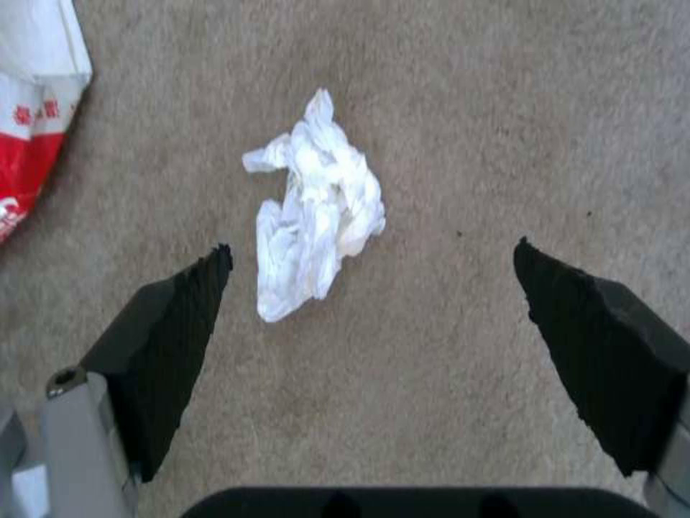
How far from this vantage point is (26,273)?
0.219m

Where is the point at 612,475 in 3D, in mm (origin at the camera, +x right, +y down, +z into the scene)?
(149, 90, 193)

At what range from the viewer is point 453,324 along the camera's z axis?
200mm

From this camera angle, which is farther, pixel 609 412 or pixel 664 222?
pixel 664 222

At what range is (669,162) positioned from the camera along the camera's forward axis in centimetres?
19.5

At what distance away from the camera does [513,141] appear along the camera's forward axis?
201 mm

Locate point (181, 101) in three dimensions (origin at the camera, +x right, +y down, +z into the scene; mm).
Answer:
(-102, -74, 217)

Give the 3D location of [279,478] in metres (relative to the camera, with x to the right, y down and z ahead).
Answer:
(-0.038, 0.096, 0.205)

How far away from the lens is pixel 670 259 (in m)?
0.193

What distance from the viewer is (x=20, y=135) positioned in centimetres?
18.0

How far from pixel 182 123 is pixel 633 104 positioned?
265mm

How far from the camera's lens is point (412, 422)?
0.656 ft

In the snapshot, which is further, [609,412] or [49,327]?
[49,327]

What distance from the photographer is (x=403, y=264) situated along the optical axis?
0.203m

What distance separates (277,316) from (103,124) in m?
0.149

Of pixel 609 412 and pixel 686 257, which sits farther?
pixel 686 257

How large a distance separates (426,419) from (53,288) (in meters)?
0.236

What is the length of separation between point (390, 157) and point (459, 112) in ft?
0.147

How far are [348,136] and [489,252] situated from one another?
9.7cm

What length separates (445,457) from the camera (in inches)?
7.81

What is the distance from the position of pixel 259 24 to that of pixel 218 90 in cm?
3.9
